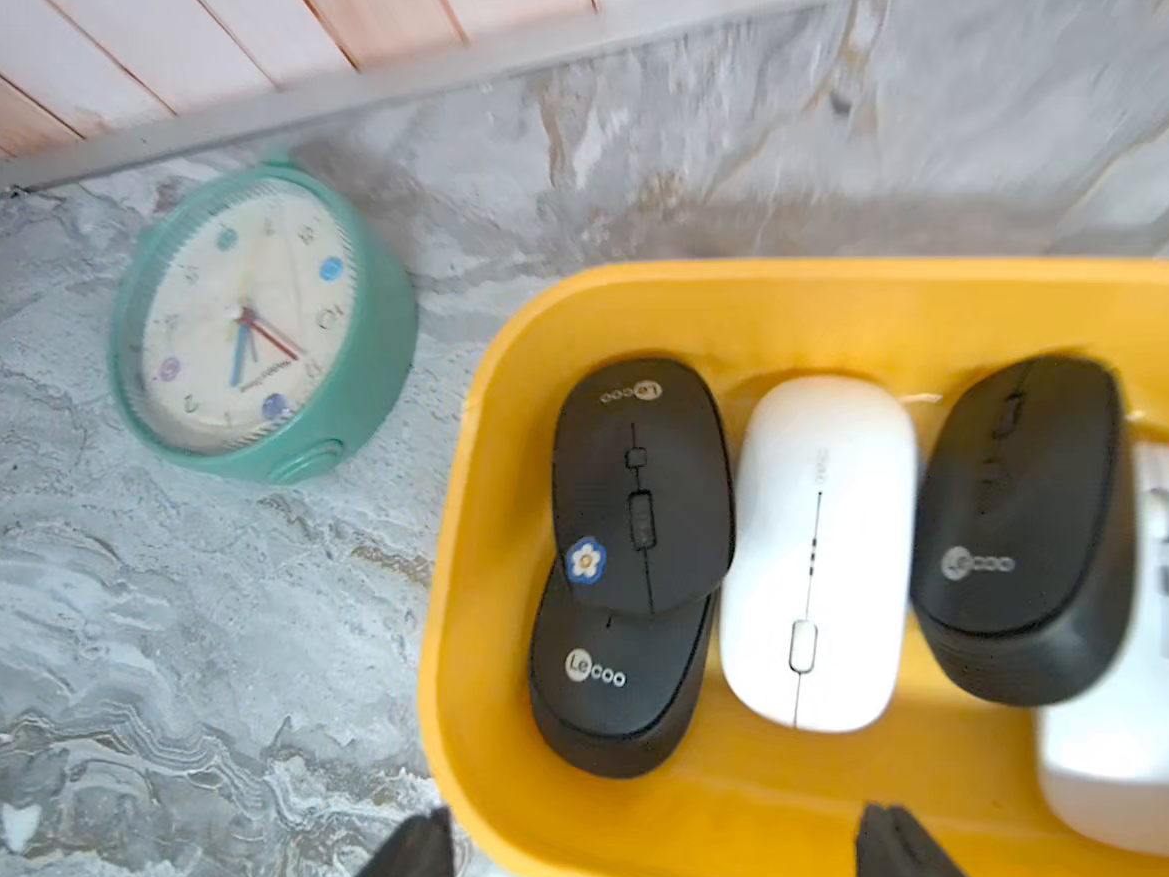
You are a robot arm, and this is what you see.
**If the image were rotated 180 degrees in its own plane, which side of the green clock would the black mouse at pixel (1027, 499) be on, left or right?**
left

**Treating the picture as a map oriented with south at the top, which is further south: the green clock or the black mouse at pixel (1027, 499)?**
the green clock

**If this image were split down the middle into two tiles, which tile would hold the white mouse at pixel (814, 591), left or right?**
right

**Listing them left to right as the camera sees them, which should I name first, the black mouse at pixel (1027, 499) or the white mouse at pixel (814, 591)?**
the white mouse

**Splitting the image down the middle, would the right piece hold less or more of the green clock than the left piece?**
less

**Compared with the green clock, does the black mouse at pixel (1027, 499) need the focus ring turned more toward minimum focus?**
yes

